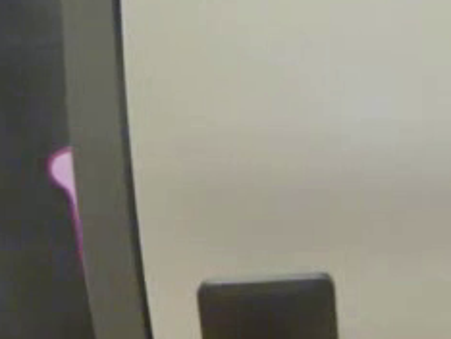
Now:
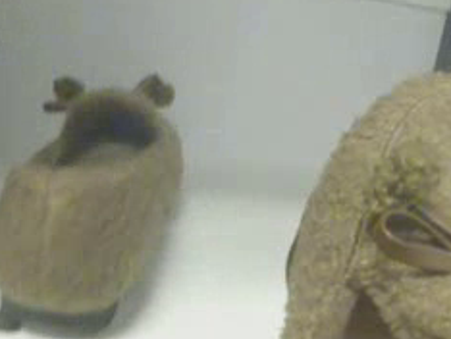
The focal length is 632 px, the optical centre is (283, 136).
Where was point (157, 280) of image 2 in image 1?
out of view
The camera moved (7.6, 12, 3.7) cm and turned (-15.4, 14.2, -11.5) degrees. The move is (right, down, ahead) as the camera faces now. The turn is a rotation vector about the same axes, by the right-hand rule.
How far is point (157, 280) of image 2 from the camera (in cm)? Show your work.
In image 1: out of view, so can't triangulate
Depth by eye ≈ 29.0 cm
